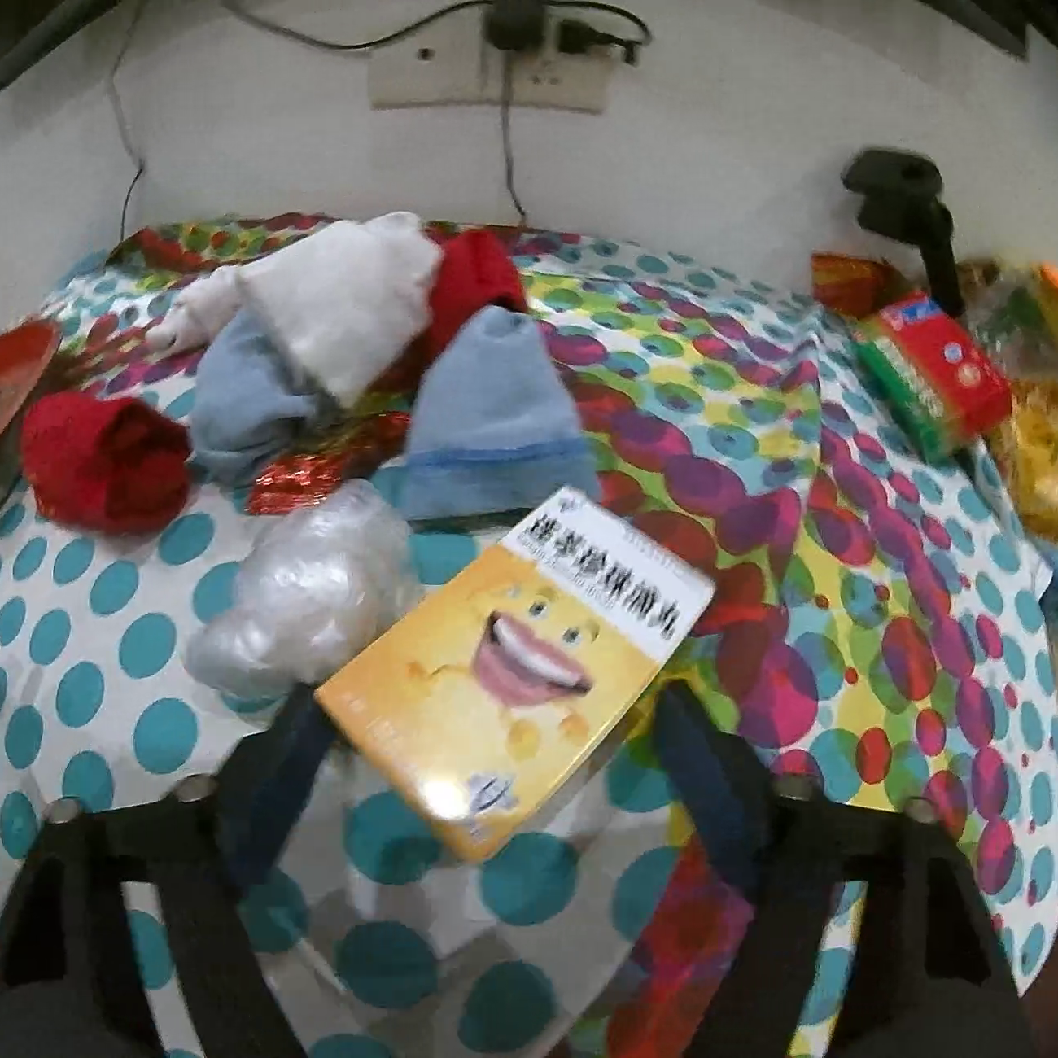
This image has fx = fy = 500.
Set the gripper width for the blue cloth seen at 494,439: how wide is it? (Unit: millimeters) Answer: 52
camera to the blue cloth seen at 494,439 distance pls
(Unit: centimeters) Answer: 14.8
